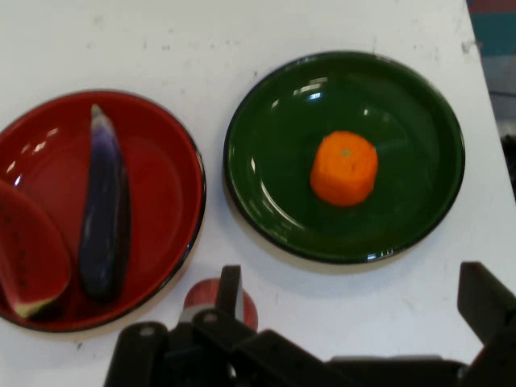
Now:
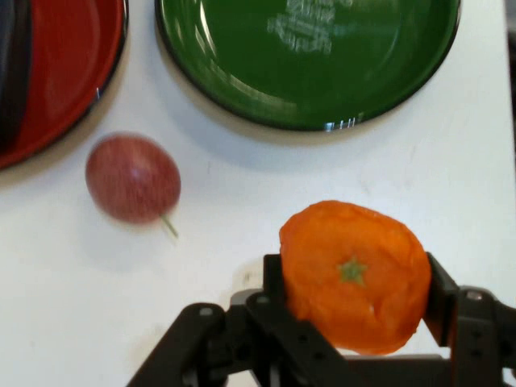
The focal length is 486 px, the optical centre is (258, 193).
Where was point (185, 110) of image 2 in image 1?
[253, 251]
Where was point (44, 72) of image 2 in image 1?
[142, 233]
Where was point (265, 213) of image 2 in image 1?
[329, 333]
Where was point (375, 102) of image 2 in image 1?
[407, 233]
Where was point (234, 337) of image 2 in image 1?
moved
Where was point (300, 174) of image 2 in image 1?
[353, 297]
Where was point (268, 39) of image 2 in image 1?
[313, 189]
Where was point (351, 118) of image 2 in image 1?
[389, 248]
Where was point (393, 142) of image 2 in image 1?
[427, 263]
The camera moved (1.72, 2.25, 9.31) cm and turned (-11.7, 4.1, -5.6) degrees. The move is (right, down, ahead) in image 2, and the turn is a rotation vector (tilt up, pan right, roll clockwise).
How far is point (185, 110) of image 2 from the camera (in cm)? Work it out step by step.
In image 1: (253, 251)
Lens distortion: small
With the camera's turn undone = (253, 251) rotated by (11.7, -4.1, 5.6) degrees = (217, 149)
Parallax in y = 149 − 110 = 39 px
Pixels from centre = 149 − 193 = -44 px
Depth = (focal length × move down − pixels from centre × move ahead) ÷ parallax = (486 × 2.25 − (-44) × 9.31) ÷ 39 = (1093.5 − (-409.64)) ÷ 39 = 1503.14 ÷ 39 = 38.5 cm
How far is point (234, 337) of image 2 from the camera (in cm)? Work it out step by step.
In image 1: it moved, so can't triangulate
Estimated depth ≈ 12.8 cm
